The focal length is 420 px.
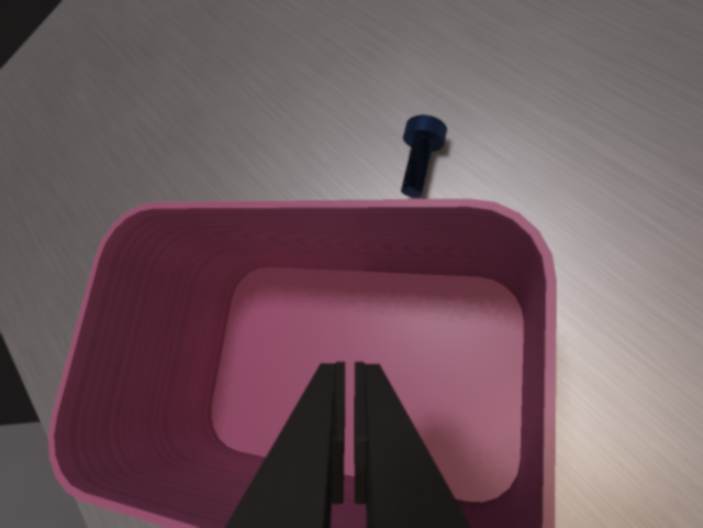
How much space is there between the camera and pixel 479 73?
0.199 metres

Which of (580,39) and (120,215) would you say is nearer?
(580,39)

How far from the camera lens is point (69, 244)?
0.841 feet

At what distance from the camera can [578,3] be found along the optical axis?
192mm

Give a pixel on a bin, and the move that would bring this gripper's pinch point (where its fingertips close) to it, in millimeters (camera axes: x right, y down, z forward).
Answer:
(285, 301), offset (-31, -12, 97)

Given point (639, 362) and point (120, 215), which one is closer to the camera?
point (639, 362)

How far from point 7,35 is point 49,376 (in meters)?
2.503

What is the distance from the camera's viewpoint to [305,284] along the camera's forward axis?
0.642 ft

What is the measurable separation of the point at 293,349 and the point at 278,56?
6.61 inches

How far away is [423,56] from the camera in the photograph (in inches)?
8.31

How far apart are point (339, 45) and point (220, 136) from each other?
0.084 metres

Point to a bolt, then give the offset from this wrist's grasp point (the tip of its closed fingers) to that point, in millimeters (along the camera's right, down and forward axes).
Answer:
[422,143], offset (32, -83, 85)

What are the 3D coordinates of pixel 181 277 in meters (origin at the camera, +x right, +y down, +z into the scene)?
(-0.070, 0.006, 0.172)

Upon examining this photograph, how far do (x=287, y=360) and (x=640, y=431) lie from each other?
0.450 ft

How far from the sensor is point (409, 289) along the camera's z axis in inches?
7.07

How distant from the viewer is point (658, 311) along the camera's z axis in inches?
5.97

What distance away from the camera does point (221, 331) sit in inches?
7.84

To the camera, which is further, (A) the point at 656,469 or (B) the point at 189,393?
(B) the point at 189,393

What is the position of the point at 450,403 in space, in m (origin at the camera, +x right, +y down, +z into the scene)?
(0.039, 0.054, 0.163)
